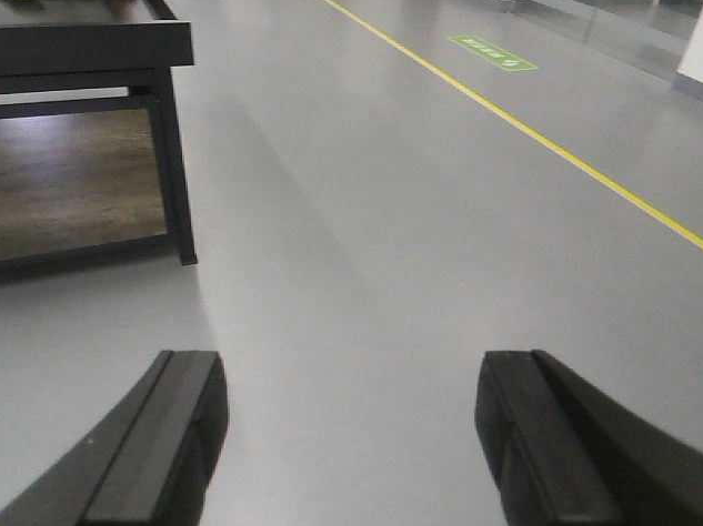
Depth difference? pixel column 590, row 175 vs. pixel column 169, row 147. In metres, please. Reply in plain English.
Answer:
The distance from the camera to pixel column 590, row 175 minus the distance to pixel column 169, row 147 comes out to 0.99 m.
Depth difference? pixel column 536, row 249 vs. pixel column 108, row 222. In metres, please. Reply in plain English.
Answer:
The distance from the camera to pixel column 536, row 249 minus the distance to pixel column 108, row 222 comes out to 0.42 m.
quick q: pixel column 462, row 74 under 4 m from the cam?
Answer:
yes
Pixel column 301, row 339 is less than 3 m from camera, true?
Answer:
yes
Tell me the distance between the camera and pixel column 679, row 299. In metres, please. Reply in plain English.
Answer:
Measured from the camera, pixel column 679, row 299 is 1.77 m away.
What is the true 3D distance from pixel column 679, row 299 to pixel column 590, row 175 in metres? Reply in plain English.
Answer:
The direct distance between pixel column 679, row 299 and pixel column 590, row 175 works out to 0.84 m.
